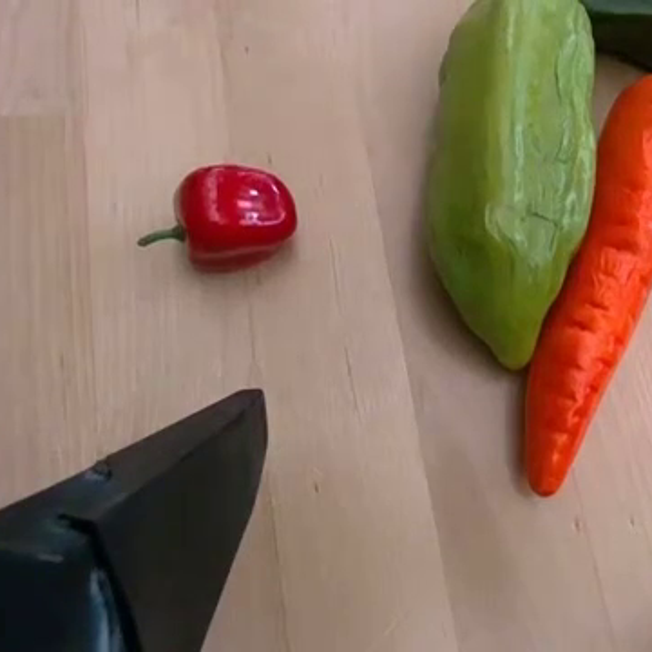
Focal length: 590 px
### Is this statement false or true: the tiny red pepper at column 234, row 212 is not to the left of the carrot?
false

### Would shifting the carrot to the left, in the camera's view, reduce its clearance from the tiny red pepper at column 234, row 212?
yes

